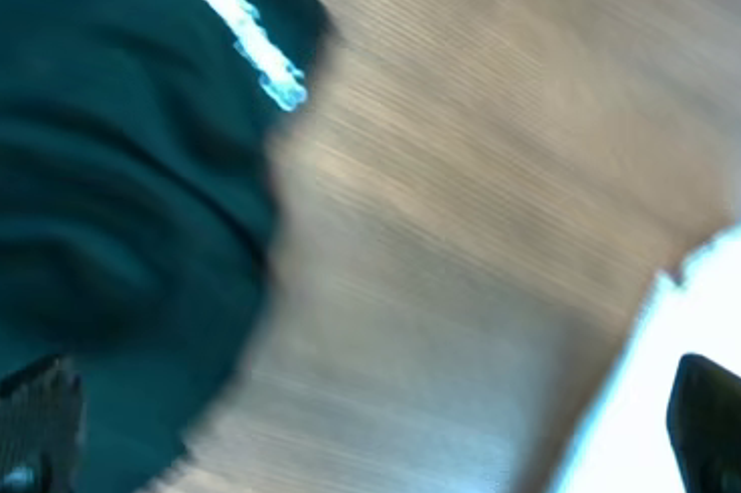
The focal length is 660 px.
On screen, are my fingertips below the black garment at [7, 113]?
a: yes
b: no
a
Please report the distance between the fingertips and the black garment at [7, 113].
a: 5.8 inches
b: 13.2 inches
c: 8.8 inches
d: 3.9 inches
a
